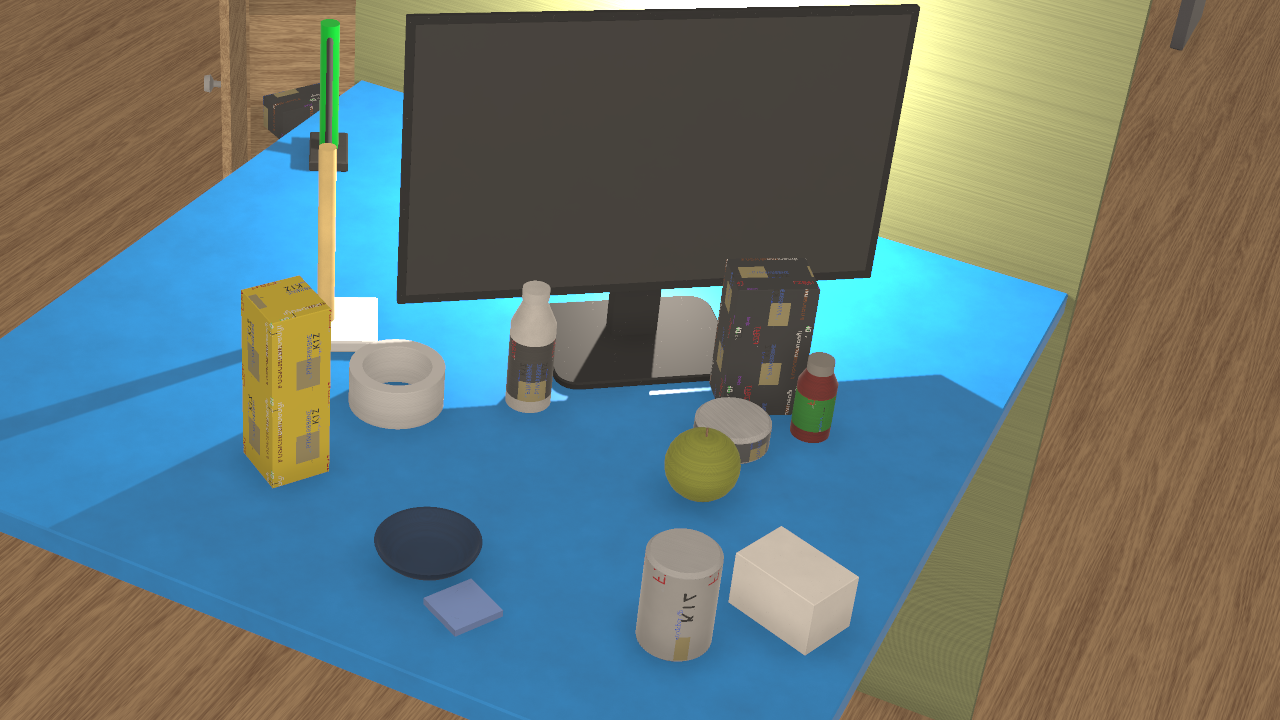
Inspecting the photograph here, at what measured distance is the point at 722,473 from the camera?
2140 mm

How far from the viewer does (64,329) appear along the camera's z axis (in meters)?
2.335

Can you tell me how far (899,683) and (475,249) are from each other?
111.4 centimetres

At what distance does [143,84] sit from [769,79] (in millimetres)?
2535

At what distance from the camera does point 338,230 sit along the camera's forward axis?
101.19 inches

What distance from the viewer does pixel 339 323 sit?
2.371 metres

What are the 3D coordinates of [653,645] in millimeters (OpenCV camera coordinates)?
(13, 272, 1963)

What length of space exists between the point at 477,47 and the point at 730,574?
60.4cm

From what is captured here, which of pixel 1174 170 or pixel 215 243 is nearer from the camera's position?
pixel 215 243

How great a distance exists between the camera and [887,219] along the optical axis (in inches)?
105.03

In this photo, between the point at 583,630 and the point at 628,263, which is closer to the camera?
the point at 583,630

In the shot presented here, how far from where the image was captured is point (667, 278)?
2.373 metres

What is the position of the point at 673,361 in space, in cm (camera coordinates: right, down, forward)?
(3.9, 0.2, 238.0)

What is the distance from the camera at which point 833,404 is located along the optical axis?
2.273 meters

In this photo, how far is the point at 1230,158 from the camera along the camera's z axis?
4662 mm

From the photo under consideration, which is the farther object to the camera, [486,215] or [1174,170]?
[1174,170]

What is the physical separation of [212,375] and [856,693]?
1.217 meters
